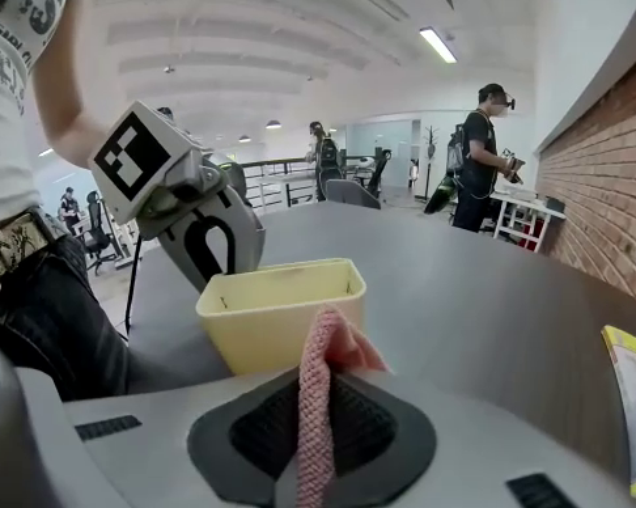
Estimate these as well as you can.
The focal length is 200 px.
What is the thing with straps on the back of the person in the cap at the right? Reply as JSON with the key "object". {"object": "backpack"}
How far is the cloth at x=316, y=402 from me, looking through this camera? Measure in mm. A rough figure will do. approx. 80 millimeters
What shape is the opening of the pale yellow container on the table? Rectangular with rounded corners
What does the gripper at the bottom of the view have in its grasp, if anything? A pink knitted cloth
